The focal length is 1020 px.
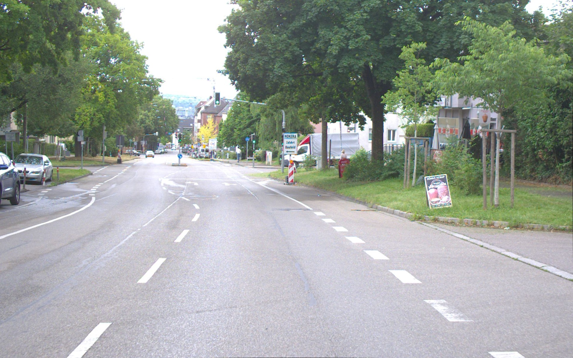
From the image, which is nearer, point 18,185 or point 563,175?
point 18,185

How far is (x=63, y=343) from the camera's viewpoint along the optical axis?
336 inches

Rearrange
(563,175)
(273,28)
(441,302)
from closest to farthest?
(441,302) < (563,175) < (273,28)

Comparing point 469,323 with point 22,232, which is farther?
point 22,232

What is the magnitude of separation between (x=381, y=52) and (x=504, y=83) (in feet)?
59.9

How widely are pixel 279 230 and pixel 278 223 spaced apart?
2.12 metres

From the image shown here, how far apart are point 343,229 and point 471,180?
8611 millimetres

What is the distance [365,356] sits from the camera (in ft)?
26.6

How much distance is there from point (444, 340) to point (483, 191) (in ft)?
67.6

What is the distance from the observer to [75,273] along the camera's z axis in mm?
13673

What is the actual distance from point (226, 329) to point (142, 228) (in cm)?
1294

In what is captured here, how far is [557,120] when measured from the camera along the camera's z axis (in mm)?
35069

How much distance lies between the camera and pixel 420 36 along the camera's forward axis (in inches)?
1636

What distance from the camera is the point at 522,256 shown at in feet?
52.1

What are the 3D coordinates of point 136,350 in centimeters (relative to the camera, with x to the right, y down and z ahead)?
(-121, 142, 835)

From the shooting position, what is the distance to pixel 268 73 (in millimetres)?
42469

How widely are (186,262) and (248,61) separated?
28.8 m

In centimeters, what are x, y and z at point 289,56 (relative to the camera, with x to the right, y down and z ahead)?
(22, -489, 4218)

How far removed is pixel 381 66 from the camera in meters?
43.6

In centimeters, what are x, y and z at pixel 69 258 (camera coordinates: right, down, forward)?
(-329, 126, 1560)

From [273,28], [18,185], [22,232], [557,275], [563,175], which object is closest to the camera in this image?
[557,275]

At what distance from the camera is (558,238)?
18.9 meters
